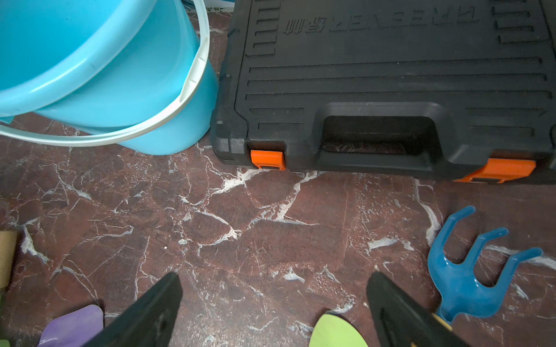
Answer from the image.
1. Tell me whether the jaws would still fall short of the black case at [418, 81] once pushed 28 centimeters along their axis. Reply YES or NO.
NO.
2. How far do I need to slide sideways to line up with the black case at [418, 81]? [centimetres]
Right: 14.3 centimeters.
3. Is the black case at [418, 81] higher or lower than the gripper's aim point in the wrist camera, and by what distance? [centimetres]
Up: 7.6 centimeters.
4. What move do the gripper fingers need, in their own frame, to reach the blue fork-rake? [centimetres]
Right: 20.7 centimeters, down: 11.3 centimeters and forward: 6.4 centimeters.
